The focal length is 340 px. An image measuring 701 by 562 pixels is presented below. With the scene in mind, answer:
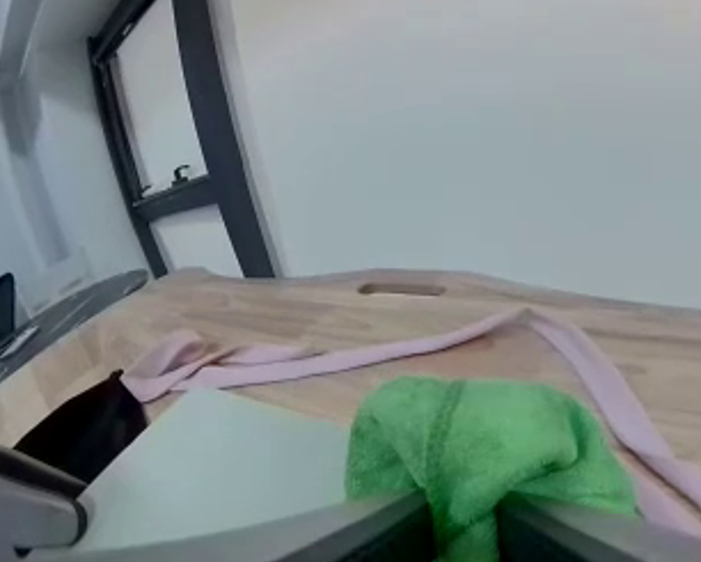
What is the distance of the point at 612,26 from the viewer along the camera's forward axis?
41.8 centimetres

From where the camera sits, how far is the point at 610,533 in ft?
0.160

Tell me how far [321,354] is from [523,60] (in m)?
0.622

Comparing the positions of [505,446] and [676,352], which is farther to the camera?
[676,352]

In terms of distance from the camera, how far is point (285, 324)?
1.398ft

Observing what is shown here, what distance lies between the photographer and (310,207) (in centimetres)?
106.7

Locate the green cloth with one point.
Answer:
(479, 434)

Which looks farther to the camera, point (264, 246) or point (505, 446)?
point (264, 246)

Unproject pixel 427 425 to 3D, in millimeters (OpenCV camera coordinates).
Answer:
(22, 45, 100)

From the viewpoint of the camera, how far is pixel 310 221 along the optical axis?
1093mm

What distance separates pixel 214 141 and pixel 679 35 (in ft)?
3.914

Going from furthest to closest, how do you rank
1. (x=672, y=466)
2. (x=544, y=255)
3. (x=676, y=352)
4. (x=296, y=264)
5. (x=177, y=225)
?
1. (x=177, y=225)
2. (x=296, y=264)
3. (x=544, y=255)
4. (x=676, y=352)
5. (x=672, y=466)

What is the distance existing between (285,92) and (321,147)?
0.624 feet

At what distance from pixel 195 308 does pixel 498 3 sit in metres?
0.748

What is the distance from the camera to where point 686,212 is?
439mm

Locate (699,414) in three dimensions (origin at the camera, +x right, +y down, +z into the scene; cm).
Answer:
(21.0, 8.1, 13.1)

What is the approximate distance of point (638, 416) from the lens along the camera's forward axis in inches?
5.78

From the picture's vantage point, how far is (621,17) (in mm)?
401
